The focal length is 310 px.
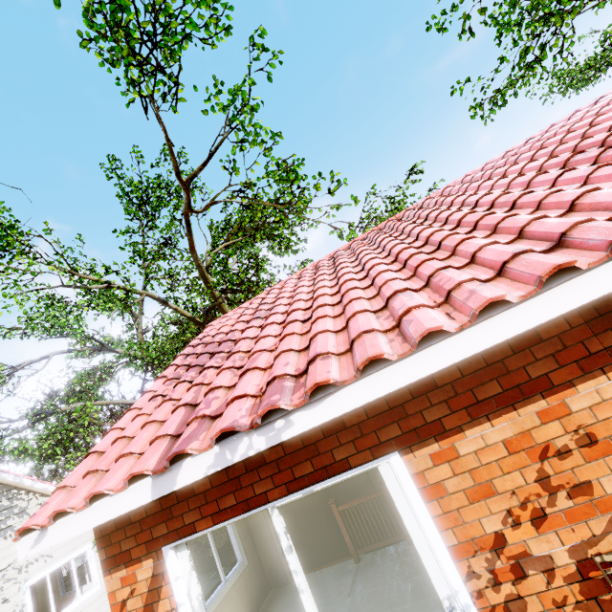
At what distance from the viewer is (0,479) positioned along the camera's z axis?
933cm

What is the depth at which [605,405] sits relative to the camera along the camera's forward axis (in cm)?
256

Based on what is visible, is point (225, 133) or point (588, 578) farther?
point (225, 133)

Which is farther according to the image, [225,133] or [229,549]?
[229,549]

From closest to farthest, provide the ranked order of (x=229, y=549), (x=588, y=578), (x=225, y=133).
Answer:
(x=588, y=578) < (x=225, y=133) < (x=229, y=549)

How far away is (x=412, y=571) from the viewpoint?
463cm

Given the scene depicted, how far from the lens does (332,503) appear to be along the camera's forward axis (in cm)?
573

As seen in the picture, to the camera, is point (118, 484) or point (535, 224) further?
point (118, 484)

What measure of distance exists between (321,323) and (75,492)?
3.39m

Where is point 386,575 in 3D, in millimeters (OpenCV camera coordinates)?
(1273, 4240, 4820)

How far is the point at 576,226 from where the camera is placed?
101 inches

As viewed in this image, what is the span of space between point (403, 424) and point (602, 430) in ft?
5.21

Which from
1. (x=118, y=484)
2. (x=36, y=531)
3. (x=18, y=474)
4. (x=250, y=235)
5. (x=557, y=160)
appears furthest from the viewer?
(x=250, y=235)

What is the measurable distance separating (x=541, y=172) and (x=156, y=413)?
635 cm

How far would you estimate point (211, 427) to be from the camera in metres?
3.21

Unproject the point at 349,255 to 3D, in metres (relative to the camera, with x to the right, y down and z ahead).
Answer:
(1.00, -1.15, 7.00)

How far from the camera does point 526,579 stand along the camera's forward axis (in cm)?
256

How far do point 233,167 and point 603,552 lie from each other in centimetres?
1137

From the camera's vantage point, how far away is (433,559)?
2.76 metres

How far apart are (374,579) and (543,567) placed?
3.31 m

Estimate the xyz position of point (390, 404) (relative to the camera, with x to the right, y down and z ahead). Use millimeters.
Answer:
(849, 983, 3070)

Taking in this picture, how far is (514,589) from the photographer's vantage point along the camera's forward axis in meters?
2.57

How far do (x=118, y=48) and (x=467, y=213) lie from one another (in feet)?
23.8
